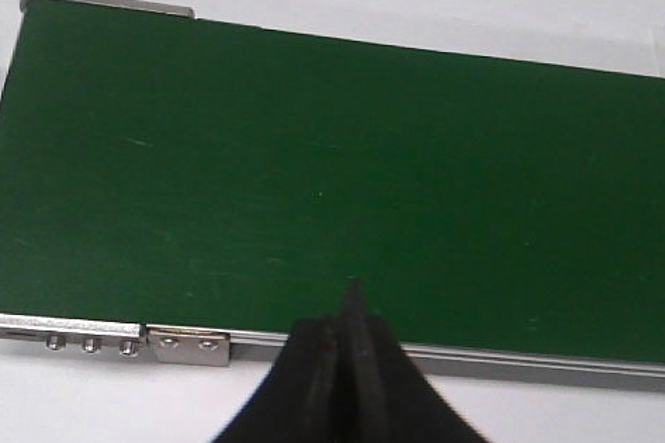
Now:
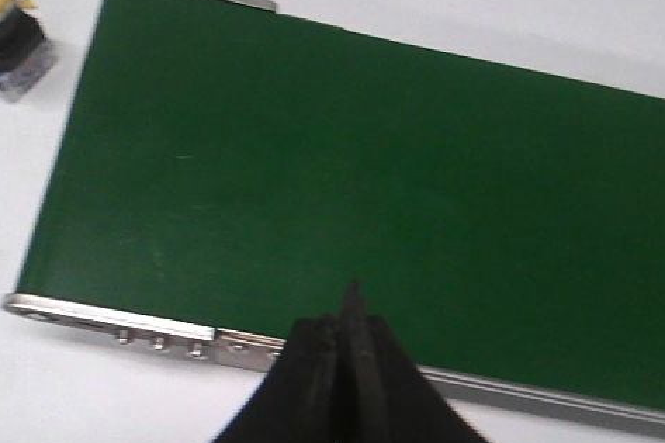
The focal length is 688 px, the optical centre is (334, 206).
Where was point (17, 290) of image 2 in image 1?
out of view
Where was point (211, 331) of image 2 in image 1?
[139, 327]
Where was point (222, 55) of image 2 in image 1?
[142, 63]
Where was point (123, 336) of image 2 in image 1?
[53, 342]
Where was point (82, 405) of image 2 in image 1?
[34, 417]
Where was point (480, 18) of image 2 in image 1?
[404, 9]
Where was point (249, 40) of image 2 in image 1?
[168, 46]
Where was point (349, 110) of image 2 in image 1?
[270, 105]
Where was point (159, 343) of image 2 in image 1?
[90, 345]
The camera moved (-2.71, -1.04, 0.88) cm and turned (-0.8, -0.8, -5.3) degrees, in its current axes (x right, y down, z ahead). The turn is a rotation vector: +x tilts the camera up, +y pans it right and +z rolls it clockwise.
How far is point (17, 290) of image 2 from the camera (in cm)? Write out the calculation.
Same point in image 1: out of view, so can't triangulate
Estimated depth ≈ 26.3 cm
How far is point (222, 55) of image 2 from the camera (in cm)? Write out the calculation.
Same point in image 1: (142, 63)
Lens distortion: small
Corrected for the turn = (142, 63) rotated by (0.8, 0.8, 5.3) degrees = (166, 37)
Parallax in x = 166 - 222 = -56 px
Pixels from centre = 166 - 334 = -168 px
Depth = (focal length × move right - pixels from centre × move ahead) / parallax = (688 × (-2.71) - (-168) × 0.88) / (-56) = (-1864.48 - (-147.84)) / (-56) = -1716.64 / (-56) = 30.7 cm
